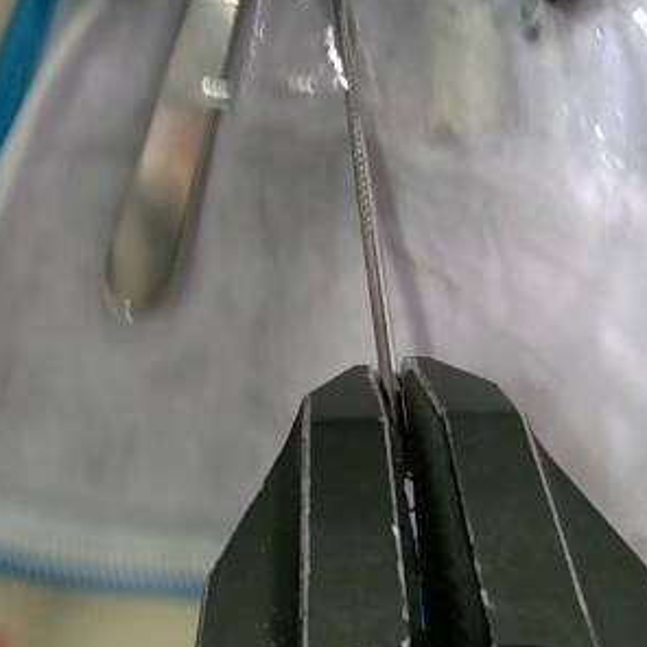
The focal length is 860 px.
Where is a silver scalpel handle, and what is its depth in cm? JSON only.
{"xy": [160, 202], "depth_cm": 13.2}
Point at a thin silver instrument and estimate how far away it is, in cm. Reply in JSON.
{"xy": [344, 27], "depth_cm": 15.2}
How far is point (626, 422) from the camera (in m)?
0.122
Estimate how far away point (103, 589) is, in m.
0.112
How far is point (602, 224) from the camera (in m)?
0.136
